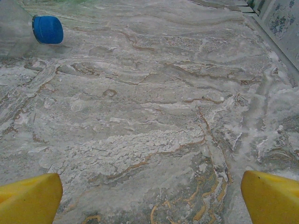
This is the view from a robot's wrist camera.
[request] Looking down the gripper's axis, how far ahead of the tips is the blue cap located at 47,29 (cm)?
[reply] 15.6 centimetres.
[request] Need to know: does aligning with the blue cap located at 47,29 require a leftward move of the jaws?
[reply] Yes.
